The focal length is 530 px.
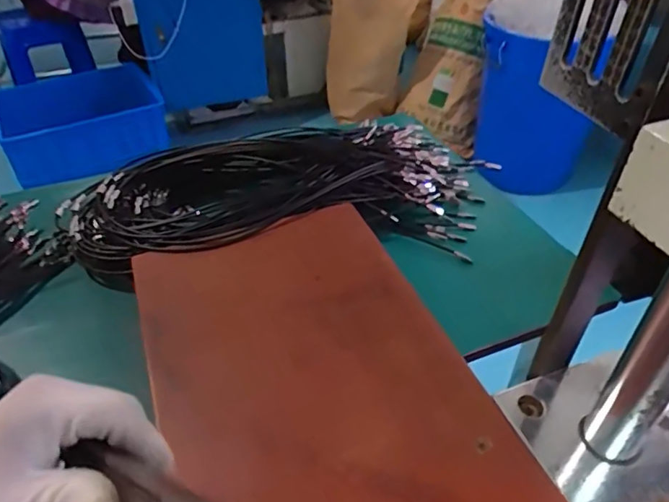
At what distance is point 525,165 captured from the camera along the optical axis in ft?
6.657

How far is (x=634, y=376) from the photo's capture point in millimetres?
359

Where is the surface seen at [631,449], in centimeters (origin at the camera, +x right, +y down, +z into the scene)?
(21.6, 14.4, 39.3)

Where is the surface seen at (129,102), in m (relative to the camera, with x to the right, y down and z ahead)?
(-0.982, -0.708, 2.546)

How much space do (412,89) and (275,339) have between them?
176.8 centimetres

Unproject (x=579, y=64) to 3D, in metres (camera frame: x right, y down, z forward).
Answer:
(0.151, -0.115, 0.332)

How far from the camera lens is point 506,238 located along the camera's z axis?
0.668 meters

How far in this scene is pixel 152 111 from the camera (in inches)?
89.99

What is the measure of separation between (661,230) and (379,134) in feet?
1.688

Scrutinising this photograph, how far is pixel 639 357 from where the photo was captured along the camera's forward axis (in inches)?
13.81

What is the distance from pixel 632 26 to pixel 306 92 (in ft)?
8.076

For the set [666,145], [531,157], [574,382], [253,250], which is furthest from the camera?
[531,157]

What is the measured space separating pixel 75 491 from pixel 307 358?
0.839ft

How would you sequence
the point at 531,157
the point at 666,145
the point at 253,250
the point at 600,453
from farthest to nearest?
the point at 531,157 → the point at 253,250 → the point at 600,453 → the point at 666,145

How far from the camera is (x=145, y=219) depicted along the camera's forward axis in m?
0.691

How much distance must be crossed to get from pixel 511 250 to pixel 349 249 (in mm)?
208

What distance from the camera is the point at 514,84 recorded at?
1807mm

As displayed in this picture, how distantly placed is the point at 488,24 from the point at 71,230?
1.446m

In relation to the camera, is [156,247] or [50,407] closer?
[50,407]

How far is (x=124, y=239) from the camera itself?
65.0 cm

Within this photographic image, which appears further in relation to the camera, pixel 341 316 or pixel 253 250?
pixel 253 250

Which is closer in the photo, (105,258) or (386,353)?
(386,353)

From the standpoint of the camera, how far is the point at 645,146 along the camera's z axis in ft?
0.894
